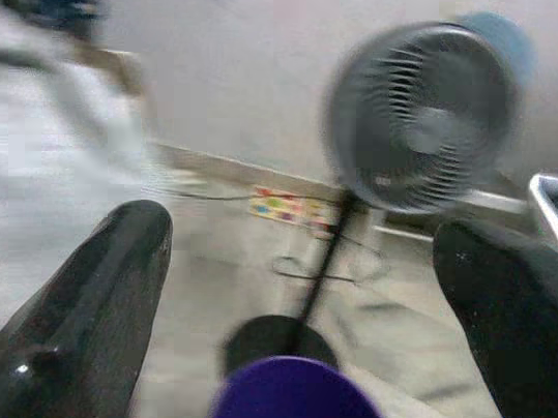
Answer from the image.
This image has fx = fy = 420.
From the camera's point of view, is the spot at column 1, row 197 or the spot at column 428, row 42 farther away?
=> the spot at column 428, row 42
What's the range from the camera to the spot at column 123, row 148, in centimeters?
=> about 27.7 cm
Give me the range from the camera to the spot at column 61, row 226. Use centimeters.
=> about 21.7 cm
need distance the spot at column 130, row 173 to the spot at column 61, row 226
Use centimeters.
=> about 6.0 cm
